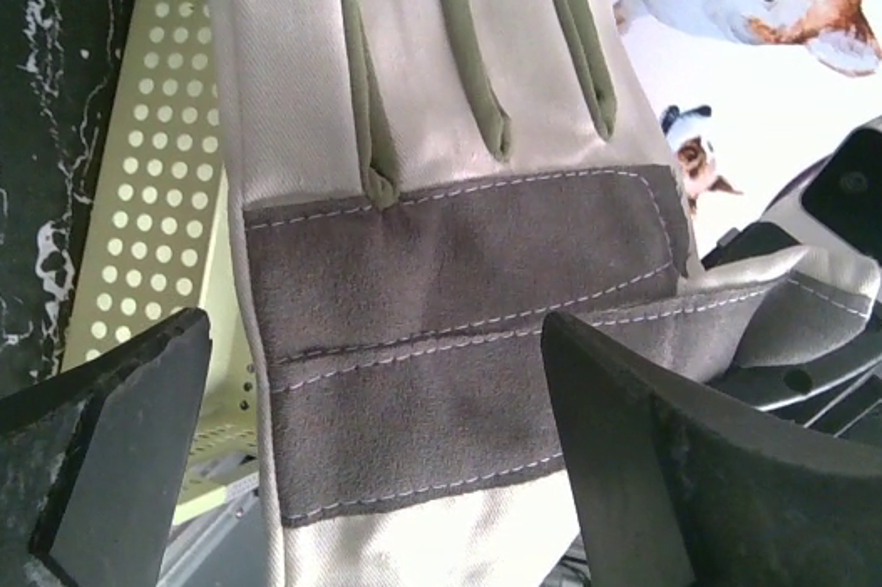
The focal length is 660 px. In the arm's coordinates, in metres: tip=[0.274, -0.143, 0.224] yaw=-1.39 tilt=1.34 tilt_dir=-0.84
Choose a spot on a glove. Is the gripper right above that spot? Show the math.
Glove: at (447, 153)
Going straight down, the gripper lands at: (373, 320)
Offset right in the picture ~ 0.020 m
Offset up in the picture ~ 0.035 m
Picture right, in the arm's axes = (cos(yaw), sin(yaw)) = (cos(-1.39), sin(-1.39)) = (0.180, -0.984)
Picture up, in the arm's axes = (-sin(yaw), cos(yaw)) = (0.984, 0.180)
Move = offset right * picture right + offset up * picture up = 0.020 * (0.180, -0.984) + 0.035 * (0.984, 0.180) = (0.038, -0.013) m
New position = tip + move = (0.274, -0.143) + (0.038, -0.013) = (0.312, -0.156) m
Distance to move = sqrt(0.038**2 + (-0.013)**2) = 0.040 m
Lined up (within 0.02 m)? 0.040 >= 0.02, so no
